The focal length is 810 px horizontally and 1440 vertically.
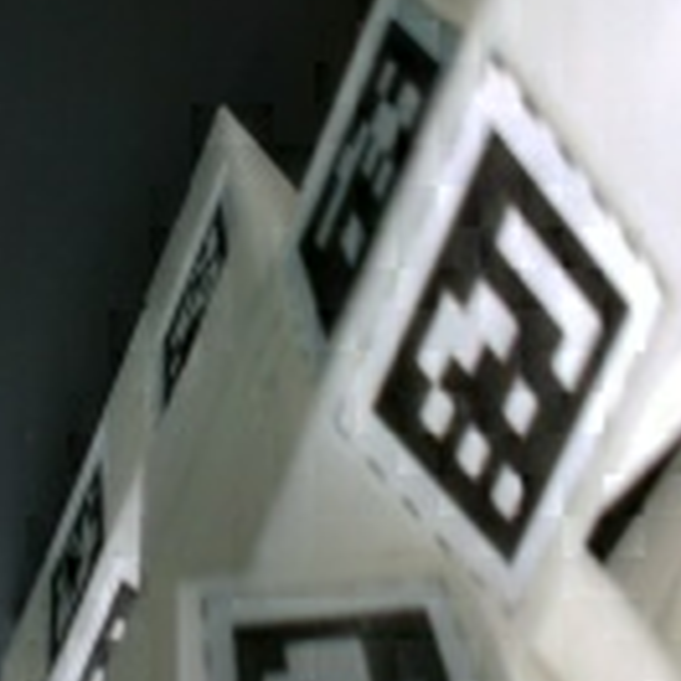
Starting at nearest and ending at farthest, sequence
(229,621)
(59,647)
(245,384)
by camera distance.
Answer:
(229,621) < (245,384) < (59,647)

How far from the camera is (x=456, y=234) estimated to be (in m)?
0.083

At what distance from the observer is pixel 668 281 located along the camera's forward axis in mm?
90

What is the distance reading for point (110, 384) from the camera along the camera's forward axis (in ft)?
0.582

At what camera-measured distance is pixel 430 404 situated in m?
0.086

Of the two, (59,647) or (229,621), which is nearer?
(229,621)

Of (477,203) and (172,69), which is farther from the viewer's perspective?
(172,69)

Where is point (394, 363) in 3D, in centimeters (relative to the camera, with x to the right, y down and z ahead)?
(0.6, 0.1, 8.4)

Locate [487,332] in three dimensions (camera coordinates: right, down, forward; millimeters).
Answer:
(15, 0, 86)

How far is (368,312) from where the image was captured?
3.28 inches

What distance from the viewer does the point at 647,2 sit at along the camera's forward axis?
8.3cm

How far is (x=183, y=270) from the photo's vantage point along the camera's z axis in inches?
6.07

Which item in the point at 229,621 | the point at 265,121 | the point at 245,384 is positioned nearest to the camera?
the point at 229,621

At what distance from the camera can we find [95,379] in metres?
0.177

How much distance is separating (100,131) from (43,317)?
26mm

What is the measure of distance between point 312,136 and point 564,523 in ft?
0.311

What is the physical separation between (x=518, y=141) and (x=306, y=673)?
3.6cm

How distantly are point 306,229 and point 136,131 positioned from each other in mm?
79

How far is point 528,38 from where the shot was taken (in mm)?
82

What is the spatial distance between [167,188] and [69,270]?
23 millimetres

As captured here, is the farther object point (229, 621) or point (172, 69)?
point (172, 69)

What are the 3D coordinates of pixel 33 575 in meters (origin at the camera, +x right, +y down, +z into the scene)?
(-0.070, 0.030, 0.183)

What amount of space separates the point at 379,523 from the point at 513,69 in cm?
3.0
